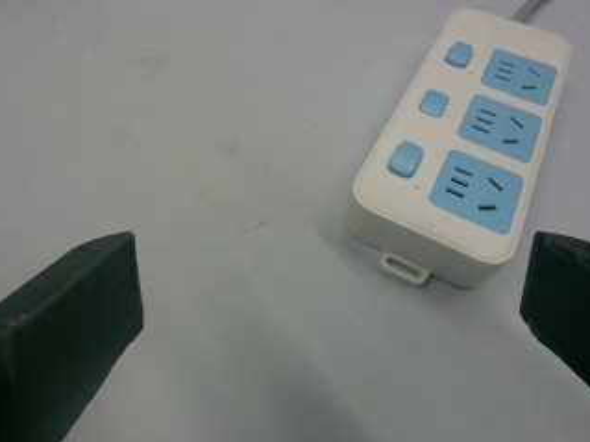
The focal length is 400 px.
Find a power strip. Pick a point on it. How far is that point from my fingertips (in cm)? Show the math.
Where the fingertips would meet: pixel (327, 245), depth ~ 11.2 cm
Power strip: pixel (444, 182), depth ~ 17.3 cm
Forward = object depth - fingertip depth = 17.3 - 11.2 = 6.1 cm
Right of the fingertips ~ 5.6 cm
Down from the fingertips ~ -2.3 cm
Straight-line distance = sqrt(forward**2 + right**2 + down**2) = sqrt(6.1**2 + 5.6**2 + (-2.3)**2) = 8.6 cm
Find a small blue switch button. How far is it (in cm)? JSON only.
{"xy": [404, 163], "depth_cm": 17.6}
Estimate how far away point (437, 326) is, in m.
0.17
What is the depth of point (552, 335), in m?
0.09
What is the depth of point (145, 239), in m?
0.19
